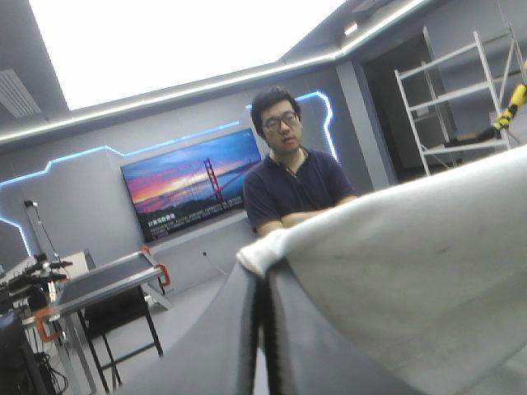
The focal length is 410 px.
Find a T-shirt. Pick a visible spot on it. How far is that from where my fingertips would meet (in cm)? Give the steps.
Where the fingertips would meet: pixel (265, 284), depth ~ 12.0 cm
T-shirt: pixel (275, 193), depth ~ 159.9 cm
Forward = object depth - fingertip depth = 159.9 - 12.0 = 147.9 cm
Right of the fingertips ~ 5.8 cm
Down from the fingertips ~ 3.3 cm
Distance = sqrt(forward**2 + right**2 + down**2) = sqrt(147.9**2 + 5.8**2 + 3.3**2) = 148.1 cm
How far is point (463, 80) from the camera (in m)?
5.180
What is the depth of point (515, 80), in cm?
463.5
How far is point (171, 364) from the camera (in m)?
0.066
